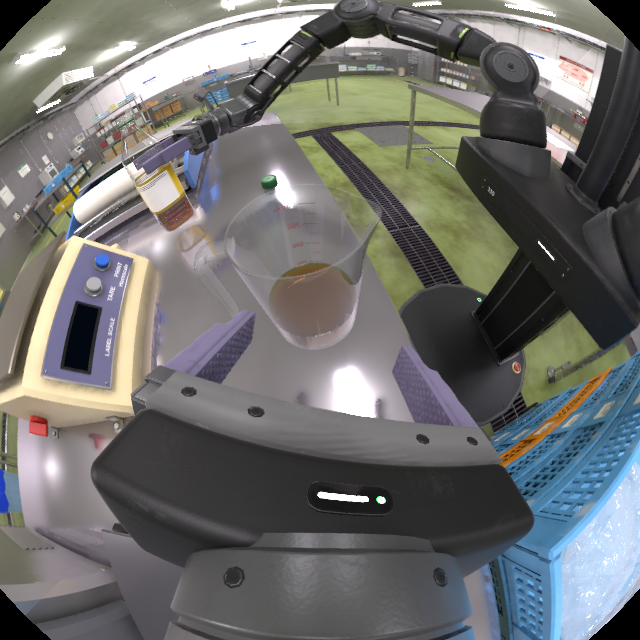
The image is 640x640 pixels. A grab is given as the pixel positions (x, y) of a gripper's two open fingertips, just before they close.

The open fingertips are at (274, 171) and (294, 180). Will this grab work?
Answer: No

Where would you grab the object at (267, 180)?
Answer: [[256, 188], [282, 180]]

